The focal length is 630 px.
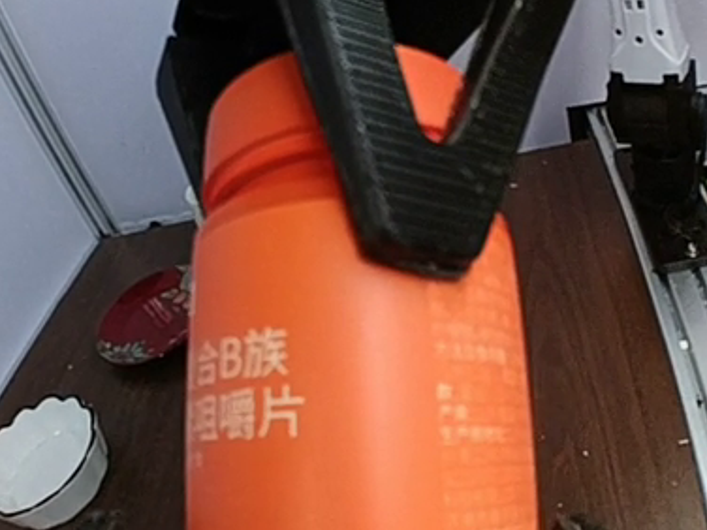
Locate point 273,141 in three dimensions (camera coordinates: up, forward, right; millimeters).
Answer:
(17, 86, -11)

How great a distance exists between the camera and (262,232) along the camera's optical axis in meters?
0.081

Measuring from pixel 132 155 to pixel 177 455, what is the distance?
0.513m

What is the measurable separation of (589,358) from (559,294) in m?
0.079

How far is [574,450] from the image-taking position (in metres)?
0.406

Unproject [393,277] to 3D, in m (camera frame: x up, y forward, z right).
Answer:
(-0.001, 0.077, 0.005)

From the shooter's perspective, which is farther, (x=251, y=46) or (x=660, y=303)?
(x=660, y=303)

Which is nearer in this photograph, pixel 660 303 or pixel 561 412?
pixel 561 412

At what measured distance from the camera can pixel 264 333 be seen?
77mm

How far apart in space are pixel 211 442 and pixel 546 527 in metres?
0.355

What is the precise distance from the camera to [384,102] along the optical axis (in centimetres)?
7.7

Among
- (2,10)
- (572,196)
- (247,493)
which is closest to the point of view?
(247,493)

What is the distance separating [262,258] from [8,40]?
0.892 metres

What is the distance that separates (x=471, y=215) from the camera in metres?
0.079

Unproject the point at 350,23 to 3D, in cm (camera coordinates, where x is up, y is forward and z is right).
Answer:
(3.1, 7.6, 0.0)

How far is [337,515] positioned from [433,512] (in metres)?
0.011

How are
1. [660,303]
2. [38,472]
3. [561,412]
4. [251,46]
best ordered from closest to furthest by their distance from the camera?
[251,46]
[561,412]
[660,303]
[38,472]

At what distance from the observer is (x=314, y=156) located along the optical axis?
0.274ft

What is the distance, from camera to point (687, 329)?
1.459 feet

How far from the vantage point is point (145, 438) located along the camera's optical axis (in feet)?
1.782

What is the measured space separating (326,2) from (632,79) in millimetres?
459

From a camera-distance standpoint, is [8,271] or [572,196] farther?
[8,271]

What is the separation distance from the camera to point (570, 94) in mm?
731
